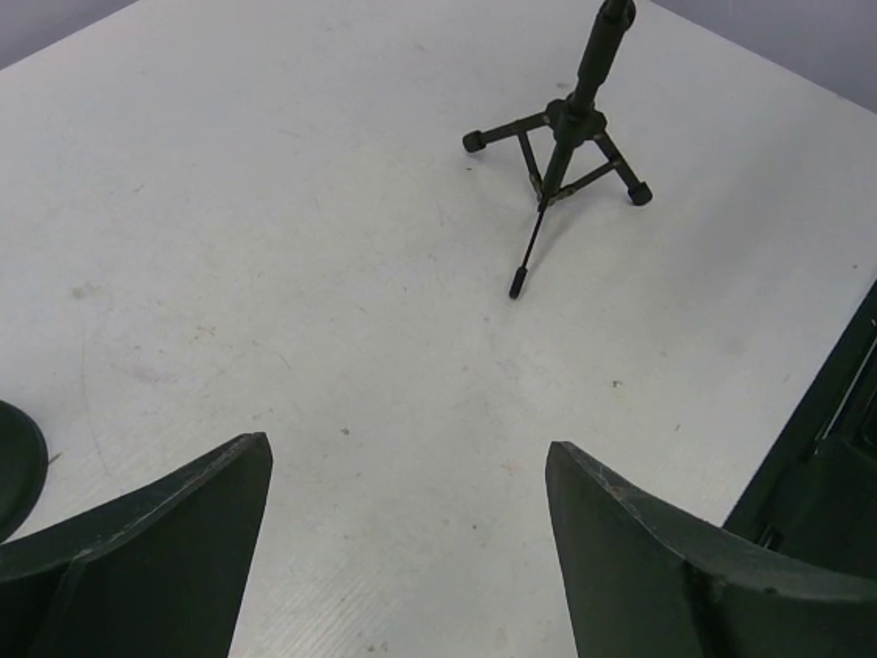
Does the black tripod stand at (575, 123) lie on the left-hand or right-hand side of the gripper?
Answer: right
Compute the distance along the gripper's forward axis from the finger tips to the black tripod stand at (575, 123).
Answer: 30.8 centimeters
